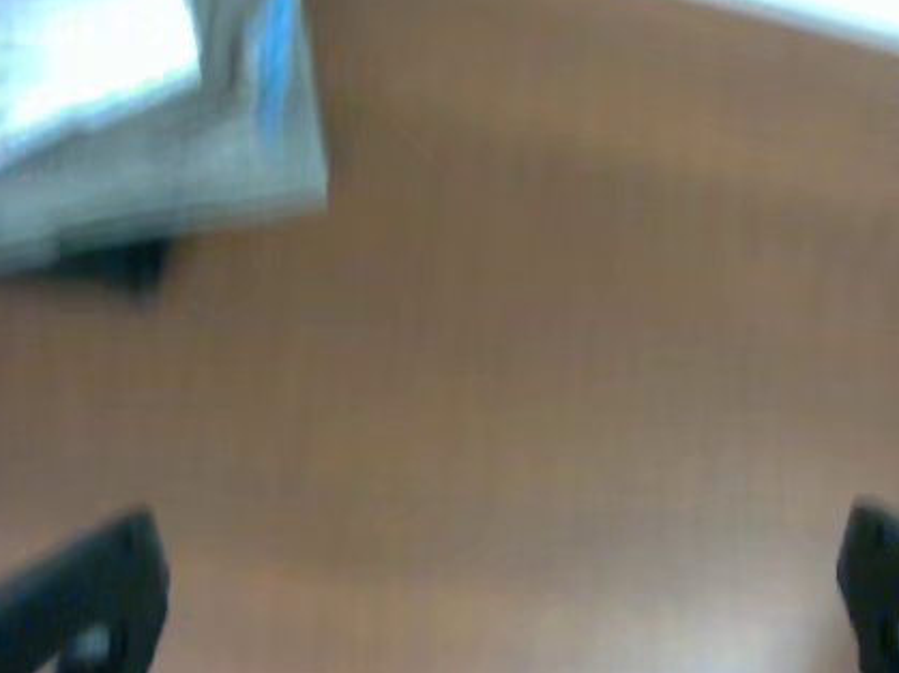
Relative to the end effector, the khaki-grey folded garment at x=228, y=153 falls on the left.
